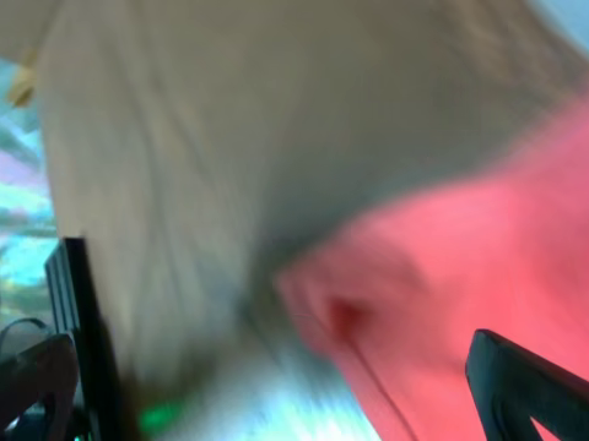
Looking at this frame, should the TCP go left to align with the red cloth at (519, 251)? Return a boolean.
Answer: false
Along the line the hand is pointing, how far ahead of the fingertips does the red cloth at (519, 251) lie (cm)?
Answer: about 7.2 centimeters
